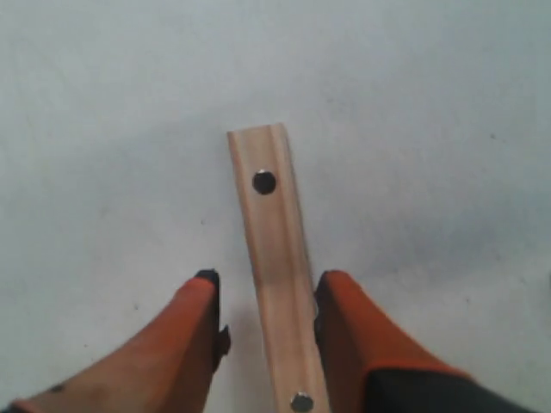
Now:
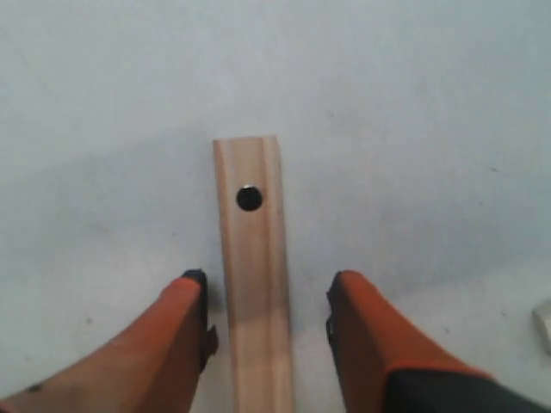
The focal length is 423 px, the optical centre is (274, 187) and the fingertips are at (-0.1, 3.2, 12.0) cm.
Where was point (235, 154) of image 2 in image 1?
[247, 143]
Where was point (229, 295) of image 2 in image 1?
[255, 274]
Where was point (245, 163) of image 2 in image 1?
[257, 151]
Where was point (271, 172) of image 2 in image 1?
[281, 158]
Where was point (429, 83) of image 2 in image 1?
[419, 63]
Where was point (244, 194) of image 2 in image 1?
[259, 178]
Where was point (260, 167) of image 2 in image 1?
[271, 153]
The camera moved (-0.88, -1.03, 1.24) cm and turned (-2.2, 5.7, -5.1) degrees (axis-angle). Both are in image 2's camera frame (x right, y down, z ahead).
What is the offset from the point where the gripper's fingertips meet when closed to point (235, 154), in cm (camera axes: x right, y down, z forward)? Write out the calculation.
In image 1: (247, 143)
Lens distortion: small
With the camera's turn undone = (247, 143) rotated by (2.2, -5.7, 5.1) degrees = (209, 122)
Disparity in y = 122 - 154 = -32 px
Pixels from centre = 122 - 187 = -65 px
Depth = (focal length * move down - pixels from centre * move ahead) / disparity = (423 * (-1.03) - (-65) * 1.24) / (-32) = (-435.69 - (-80.6)) / (-32) = -355.09 / (-32) = 11.1 cm
Right of the camera = (x - centre x) * depth / focal length = (235 - 274) * 11.1 / 423 = -1.0 cm
Down from the camera = (y - centre y) * depth / focal length = (154 - 187) * 11.1 / 423 = -0.9 cm
From the fingertips = (right, down, depth) - fingertips = (-1.0, -0.9, 11.1) - (-0.1, 3.2, 12.0) = (-0.9, -4.1, -0.9) cm
If I closed now, would that point be between the fingertips? no
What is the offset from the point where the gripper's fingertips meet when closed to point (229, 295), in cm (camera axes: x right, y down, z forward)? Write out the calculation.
In image 1: (255, 274)
Lens distortion: small
With the camera's turn undone = (255, 274) rotated by (2.2, -5.7, 5.1) degrees = (206, 254)
Disparity in y = 254 - 295 = -41 px
Pixels from centre = 254 - 187 = 67 px
Depth = (focal length * move down - pixels from centre * move ahead) / disparity = (423 * (-1.03) - 67 * 1.24) / (-41) = (-435.69 - 83.08) / (-41) = -518.77 / (-41) = 12.7 cm
Right of the camera = (x - centre x) * depth / focal length = (229 - 274) * 12.7 / 423 = -1.4 cm
Down from the camera = (y - centre y) * depth / focal length = (295 - 187) * 12.7 / 423 = 3.2 cm
From the fingertips = (right, down, depth) - fingertips = (-1.4, 3.2, 12.7) - (-0.1, 3.2, 12.0) = (-1.3, 0.0, 0.7) cm
If I closed now, would that point be between the fingertips? maybe
